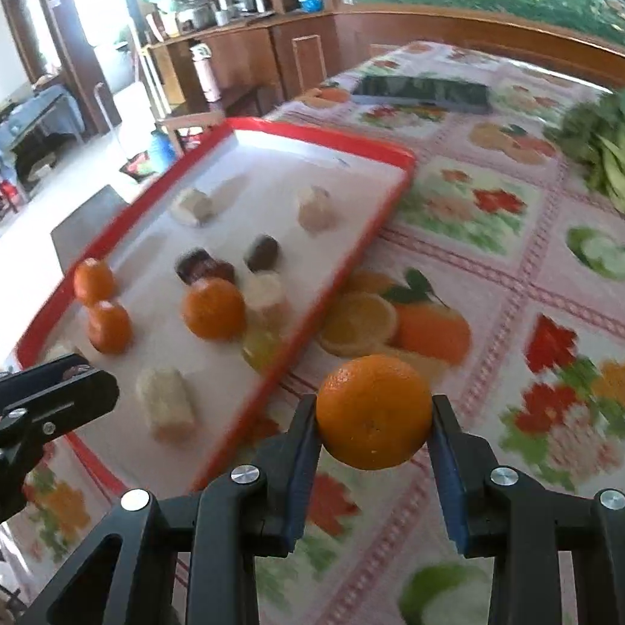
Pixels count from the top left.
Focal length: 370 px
**Before the grasp: does the orange at pixel <373, 412> fit within a 10 millimeters grip aperture?**
No

**Which one is less deep in the scene, the dark phone at pixel <450, 94> or the orange at pixel <373, 412>? Answer in a sentence.**
Comparing the dark phone at pixel <450, 94> with the orange at pixel <373, 412>, the nearer to the camera is the orange.

